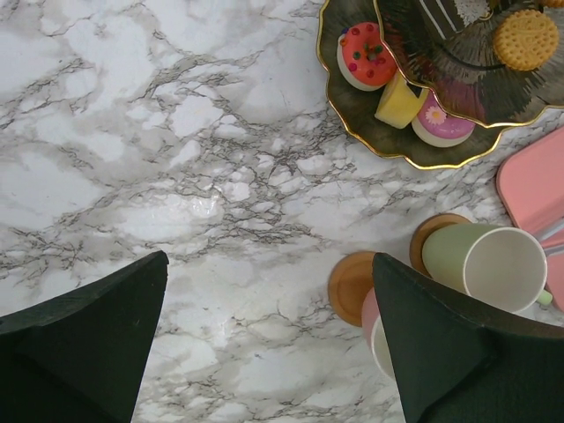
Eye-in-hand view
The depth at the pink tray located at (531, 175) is 41.7 centimetres.
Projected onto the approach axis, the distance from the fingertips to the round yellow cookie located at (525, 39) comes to 20.1 centimetres.
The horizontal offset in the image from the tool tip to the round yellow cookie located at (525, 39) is 19.9 centimetres right.
